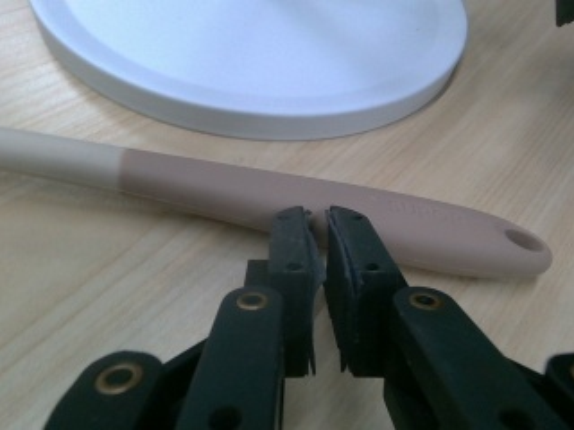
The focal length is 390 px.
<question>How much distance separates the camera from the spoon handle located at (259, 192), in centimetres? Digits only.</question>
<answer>9.5</answer>
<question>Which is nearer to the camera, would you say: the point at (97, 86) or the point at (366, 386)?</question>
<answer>point at (366, 386)</answer>
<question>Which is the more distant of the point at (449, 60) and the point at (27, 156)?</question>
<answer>point at (449, 60)</answer>
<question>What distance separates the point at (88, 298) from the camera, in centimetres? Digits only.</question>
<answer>10.0</answer>
